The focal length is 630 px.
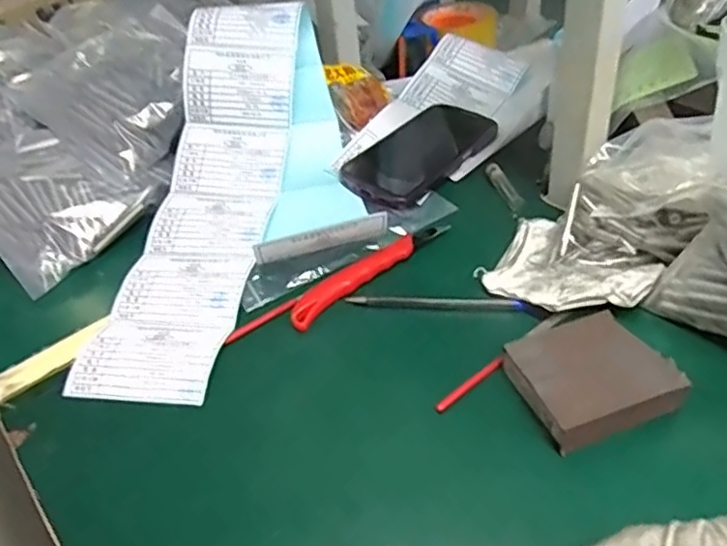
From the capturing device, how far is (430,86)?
2.257 ft

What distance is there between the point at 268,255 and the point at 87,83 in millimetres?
300

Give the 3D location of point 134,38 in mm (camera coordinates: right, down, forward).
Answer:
(-236, -242, 650)

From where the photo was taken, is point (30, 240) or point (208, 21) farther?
point (208, 21)

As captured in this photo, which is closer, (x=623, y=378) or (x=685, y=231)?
(x=623, y=378)

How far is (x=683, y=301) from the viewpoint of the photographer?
1.365 feet

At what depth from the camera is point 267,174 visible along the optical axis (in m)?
0.571

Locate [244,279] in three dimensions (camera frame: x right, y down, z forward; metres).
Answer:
(-0.093, 0.005, 0.493)

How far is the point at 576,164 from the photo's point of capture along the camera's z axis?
0.500 metres

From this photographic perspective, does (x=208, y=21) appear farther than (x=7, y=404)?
Yes

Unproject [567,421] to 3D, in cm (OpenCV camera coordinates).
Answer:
(11.3, 8.2, 34.7)

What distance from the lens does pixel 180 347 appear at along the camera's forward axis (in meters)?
0.447

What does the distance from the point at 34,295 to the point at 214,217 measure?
0.160m

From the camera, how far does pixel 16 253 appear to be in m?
0.533

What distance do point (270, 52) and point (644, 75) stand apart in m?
0.358

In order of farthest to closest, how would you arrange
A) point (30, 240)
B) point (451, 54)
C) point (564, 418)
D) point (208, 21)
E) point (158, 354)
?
point (451, 54), point (208, 21), point (30, 240), point (158, 354), point (564, 418)

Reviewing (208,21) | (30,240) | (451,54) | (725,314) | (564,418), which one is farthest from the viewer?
(451,54)

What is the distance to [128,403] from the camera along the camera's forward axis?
0.418m

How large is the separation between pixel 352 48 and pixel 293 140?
16.9 cm

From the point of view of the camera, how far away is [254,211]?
0.540 metres

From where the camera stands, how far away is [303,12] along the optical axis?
0.602 m

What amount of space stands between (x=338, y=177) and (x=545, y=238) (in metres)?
0.196

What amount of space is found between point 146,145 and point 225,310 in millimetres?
220
